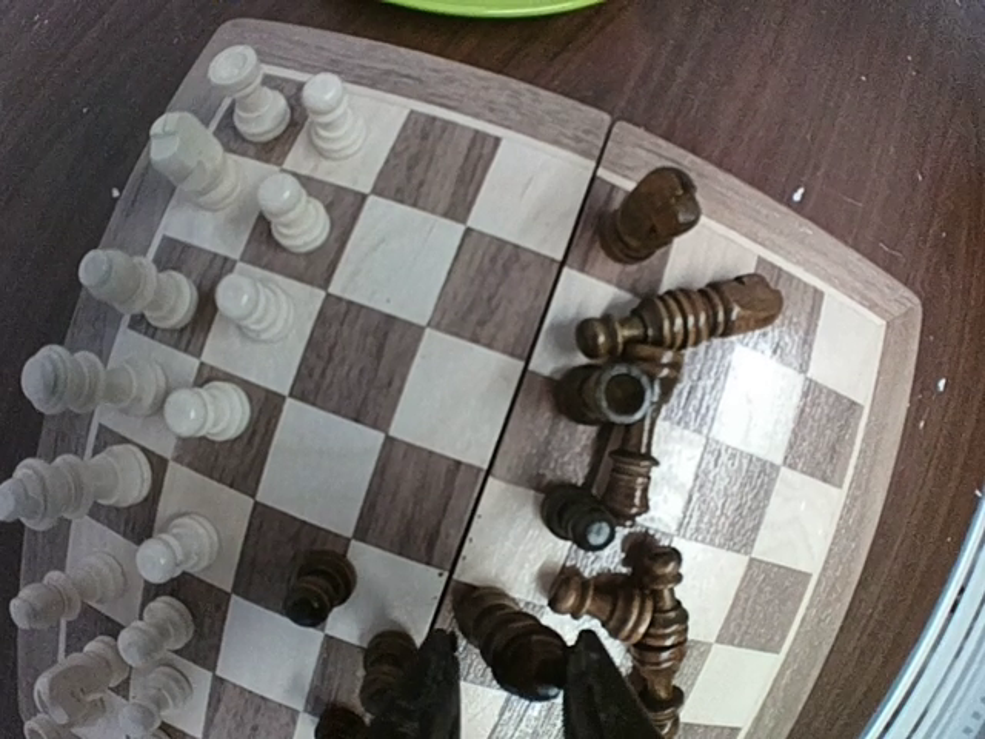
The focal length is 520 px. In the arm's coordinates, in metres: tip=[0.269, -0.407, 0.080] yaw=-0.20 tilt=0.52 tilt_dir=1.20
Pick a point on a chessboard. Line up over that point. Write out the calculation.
Chessboard: pixel (405, 442)
Where the gripper would land: (512, 653)
Gap right in the image ≈ -0.025 m
Gap up in the image ≈ 0.041 m
Image right, in the arm's axes = (cos(yaw), sin(yaw)) = (cos(-0.20), sin(-0.20)) = (0.980, -0.199)
Image up, in the arm's axes = (-sin(yaw), cos(yaw)) = (0.199, 0.980)
Move = gap right × image right + gap up × image up = -0.025 × (0.980, -0.199) + 0.041 × (0.199, 0.980) = (-0.016, 0.045) m
New position = tip + move = (0.269, -0.407) + (-0.016, 0.045) = (0.253, -0.362) m
Distance to move = √((-0.016)² + 0.045²) = 0.048 m
Lined up already (within 0.02 m)? 0.048 ≥ 0.02, so no
